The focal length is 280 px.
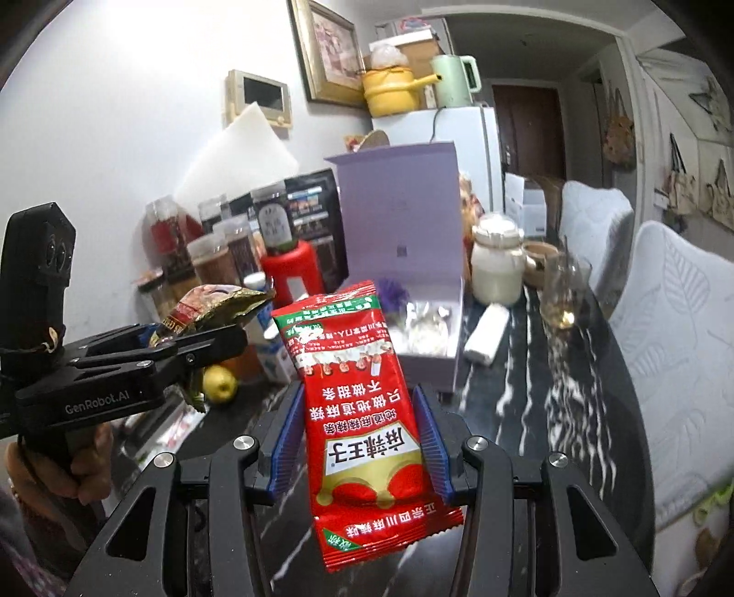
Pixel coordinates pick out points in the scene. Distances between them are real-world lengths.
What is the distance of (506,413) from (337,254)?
425mm

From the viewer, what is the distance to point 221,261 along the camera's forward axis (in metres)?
0.345

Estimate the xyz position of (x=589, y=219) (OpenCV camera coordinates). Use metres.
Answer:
(0.643, -0.263, 0.569)

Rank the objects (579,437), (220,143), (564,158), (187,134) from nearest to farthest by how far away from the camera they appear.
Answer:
(579,437)
(187,134)
(220,143)
(564,158)

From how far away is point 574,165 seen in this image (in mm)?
2385

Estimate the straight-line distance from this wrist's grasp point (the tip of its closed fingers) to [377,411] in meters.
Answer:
0.022

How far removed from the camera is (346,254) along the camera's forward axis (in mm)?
578

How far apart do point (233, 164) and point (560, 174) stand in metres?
3.881

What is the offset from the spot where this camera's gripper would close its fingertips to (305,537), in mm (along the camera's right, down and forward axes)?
(-54, 177, 75)

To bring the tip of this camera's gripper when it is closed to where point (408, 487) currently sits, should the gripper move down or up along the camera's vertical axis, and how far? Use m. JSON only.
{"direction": "down", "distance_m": 0.029}

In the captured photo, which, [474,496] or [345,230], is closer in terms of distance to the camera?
[474,496]

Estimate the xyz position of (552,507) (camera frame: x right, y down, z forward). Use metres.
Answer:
(0.049, 0.050, 0.047)

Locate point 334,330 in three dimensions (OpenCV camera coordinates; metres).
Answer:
(-0.012, 0.008, 0.130)

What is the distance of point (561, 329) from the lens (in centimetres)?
38.5

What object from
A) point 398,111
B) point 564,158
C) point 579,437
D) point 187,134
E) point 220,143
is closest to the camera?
point 579,437

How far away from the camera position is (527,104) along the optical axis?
7.769 ft

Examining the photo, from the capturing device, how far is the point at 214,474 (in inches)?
2.40

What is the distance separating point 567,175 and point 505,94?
1.315 meters

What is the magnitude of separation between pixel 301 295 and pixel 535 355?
0.373 metres

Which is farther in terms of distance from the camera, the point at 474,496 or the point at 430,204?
the point at 430,204

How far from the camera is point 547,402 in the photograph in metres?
0.281

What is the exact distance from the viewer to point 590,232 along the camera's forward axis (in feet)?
1.825

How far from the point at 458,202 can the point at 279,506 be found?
1.635ft

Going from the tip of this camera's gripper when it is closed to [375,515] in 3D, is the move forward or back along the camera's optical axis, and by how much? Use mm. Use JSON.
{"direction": "back", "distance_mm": 42}

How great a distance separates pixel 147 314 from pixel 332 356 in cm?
47.4

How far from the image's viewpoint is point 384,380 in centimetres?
11.6

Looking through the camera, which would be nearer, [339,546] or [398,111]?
[339,546]
